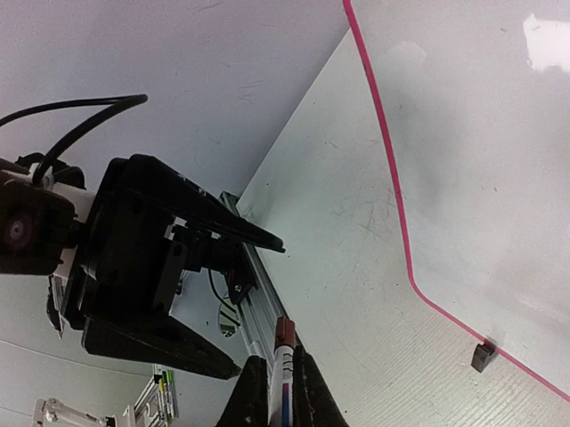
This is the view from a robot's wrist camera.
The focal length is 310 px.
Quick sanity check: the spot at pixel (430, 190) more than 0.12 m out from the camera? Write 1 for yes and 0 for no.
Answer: 1
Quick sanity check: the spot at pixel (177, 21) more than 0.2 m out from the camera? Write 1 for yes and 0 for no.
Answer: 1
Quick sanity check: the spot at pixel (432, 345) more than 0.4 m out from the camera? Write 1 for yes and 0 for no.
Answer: 0
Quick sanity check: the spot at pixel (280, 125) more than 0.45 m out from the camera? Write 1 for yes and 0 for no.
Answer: 1
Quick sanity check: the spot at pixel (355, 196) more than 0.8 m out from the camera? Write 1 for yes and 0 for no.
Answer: 0
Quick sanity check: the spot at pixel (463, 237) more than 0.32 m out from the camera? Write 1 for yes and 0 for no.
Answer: 0
